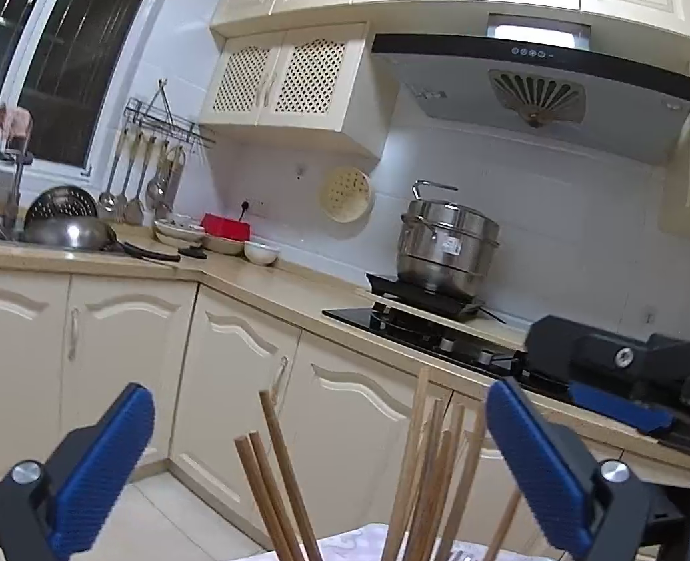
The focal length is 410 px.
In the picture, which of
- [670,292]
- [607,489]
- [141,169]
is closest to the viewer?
[607,489]

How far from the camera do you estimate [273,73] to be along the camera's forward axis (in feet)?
4.763

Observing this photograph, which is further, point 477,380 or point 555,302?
point 555,302

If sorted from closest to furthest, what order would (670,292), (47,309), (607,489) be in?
(607,489), (47,309), (670,292)

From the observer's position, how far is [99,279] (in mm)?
909

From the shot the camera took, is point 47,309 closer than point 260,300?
Yes

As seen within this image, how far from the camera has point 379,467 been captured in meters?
0.903

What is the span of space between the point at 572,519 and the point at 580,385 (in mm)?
49

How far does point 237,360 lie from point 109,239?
0.514 metres

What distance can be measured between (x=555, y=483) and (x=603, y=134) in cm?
136.3

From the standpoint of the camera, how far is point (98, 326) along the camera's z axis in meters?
0.934

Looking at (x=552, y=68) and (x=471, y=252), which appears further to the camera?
(x=471, y=252)

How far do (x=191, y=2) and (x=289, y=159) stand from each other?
2.839 ft

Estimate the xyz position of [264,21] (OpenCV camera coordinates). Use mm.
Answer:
(-310, -1041, 1390)

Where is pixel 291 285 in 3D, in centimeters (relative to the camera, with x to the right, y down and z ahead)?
(-18.5, 1.6, 141.9)

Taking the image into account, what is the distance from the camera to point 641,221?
1.097 meters

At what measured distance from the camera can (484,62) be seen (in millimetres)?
907

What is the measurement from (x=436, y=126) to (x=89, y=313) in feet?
4.354

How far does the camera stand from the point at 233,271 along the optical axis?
1381mm

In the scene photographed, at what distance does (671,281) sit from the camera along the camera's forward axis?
1.036m

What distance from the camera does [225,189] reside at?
1.908 m

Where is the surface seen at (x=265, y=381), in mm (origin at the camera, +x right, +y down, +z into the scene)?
(-212, 275, 1075)

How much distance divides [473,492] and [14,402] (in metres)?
1.114
